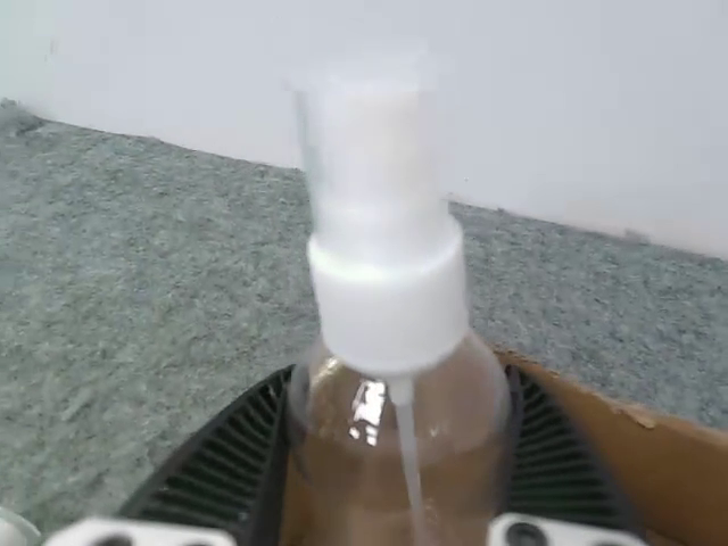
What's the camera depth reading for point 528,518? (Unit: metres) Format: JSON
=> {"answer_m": 0.078}
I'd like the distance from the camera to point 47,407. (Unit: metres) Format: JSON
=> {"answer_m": 0.257}
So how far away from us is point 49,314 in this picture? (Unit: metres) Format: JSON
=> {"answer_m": 0.306}
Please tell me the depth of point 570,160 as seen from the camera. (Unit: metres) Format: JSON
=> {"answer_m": 0.335}
